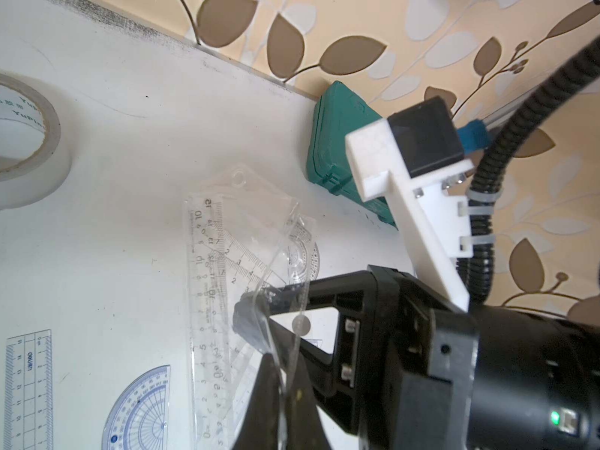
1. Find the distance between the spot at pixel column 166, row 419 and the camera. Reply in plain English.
From the look of it, the spot at pixel column 166, row 419 is 22.1cm from the camera.
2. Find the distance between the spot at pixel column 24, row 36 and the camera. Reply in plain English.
From the look of it, the spot at pixel column 24, row 36 is 25.1cm from the camera.
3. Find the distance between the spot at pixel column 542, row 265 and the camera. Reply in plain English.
From the look of it, the spot at pixel column 542, row 265 is 58.2cm from the camera.
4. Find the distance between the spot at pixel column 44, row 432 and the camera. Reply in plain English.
From the look of it, the spot at pixel column 44, row 432 is 17.8cm from the camera.
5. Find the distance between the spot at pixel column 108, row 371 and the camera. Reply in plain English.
From the look of it, the spot at pixel column 108, row 371 is 20.9cm from the camera.
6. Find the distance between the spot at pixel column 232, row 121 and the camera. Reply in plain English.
From the look of it, the spot at pixel column 232, row 121 is 37.0cm from the camera.
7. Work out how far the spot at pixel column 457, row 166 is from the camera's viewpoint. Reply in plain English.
The camera depth at the spot at pixel column 457, row 166 is 12.5cm.
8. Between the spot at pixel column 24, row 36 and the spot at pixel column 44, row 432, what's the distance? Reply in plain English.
Measured in 3D, the distance from the spot at pixel column 24, row 36 to the spot at pixel column 44, row 432 is 36.5cm.
